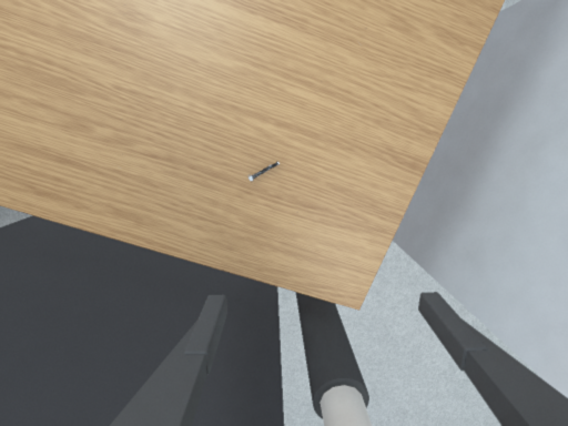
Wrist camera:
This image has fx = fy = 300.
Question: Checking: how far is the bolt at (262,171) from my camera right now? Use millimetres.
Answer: The camera is 376 mm from the bolt at (262,171).

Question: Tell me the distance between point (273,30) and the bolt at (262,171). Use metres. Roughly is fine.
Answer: Looks like 0.16 m.

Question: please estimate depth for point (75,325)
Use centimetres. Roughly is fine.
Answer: About 69 cm.

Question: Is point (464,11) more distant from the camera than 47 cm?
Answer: no

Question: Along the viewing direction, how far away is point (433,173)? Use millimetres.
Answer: I'd say 926 mm.

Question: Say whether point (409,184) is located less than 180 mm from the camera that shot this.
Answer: no

